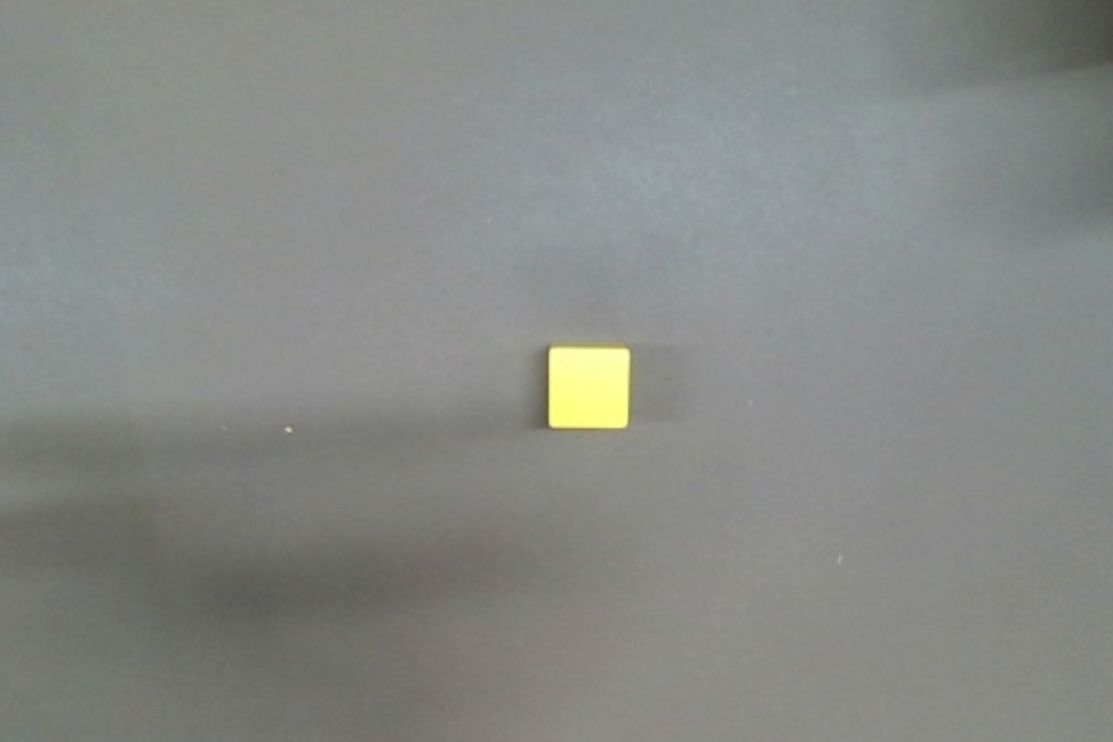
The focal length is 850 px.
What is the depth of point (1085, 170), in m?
0.541
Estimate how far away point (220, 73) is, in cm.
53.5
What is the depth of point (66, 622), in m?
0.615
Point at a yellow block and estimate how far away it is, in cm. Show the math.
Location: (589, 378)
Opposite edges: (549, 388), (628, 388)
Apparent span = 628 - 549 = 79 px
Physical span ≈ 4.9 cm
Depth = focal length · physical span / apparent span = 850 · 4.9 / 79 = 52.7 cm
